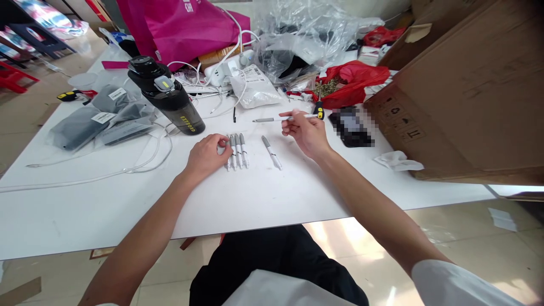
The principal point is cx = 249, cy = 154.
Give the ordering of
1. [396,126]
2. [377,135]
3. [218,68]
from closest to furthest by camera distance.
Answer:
[396,126], [377,135], [218,68]

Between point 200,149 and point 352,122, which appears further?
point 352,122

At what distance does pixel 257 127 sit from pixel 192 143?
21.0cm

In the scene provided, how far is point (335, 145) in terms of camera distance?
413 mm

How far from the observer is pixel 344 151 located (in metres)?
0.40

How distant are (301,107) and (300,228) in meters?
0.51

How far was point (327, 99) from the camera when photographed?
1.462ft

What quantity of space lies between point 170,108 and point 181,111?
0.02 metres

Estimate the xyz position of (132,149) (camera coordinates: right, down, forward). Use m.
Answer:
(-0.336, -0.021, 0.383)

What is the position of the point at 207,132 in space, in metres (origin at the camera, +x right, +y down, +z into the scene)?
(-0.133, -0.094, 0.418)

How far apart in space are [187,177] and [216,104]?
358 millimetres

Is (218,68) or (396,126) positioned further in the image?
(218,68)

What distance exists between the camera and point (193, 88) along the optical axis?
493mm

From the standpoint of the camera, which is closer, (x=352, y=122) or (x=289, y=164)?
(x=289, y=164)

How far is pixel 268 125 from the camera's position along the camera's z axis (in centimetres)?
43.4

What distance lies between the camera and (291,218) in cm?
30.4

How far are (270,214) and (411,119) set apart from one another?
0.48 m

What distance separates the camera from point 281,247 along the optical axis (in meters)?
0.34

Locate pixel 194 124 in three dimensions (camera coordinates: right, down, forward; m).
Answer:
(-0.159, -0.117, 0.387)

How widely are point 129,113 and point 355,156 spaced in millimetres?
684

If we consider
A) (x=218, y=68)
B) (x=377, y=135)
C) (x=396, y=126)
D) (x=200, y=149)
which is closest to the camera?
(x=200, y=149)

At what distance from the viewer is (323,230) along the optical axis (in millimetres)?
953

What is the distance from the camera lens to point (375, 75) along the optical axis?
1.144 ft
